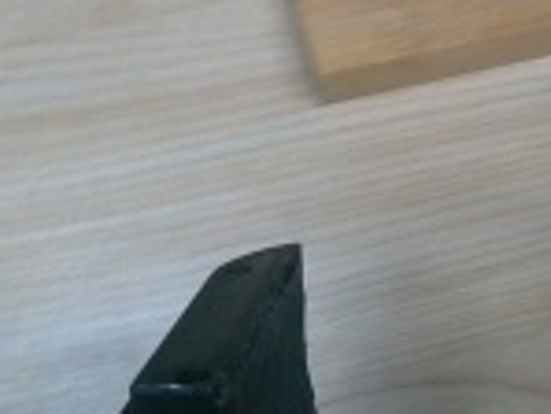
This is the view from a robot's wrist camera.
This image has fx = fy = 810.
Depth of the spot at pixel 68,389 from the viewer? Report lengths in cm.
roughly 15.0 centimeters

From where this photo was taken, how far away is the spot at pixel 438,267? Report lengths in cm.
roughly 15.3 centimeters

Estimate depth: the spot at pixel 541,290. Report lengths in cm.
roughly 14.7 centimeters

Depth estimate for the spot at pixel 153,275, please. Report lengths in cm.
roughly 16.0 centimeters

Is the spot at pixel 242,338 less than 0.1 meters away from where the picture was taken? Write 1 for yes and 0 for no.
1

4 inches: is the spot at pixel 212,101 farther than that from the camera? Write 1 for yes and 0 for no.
1

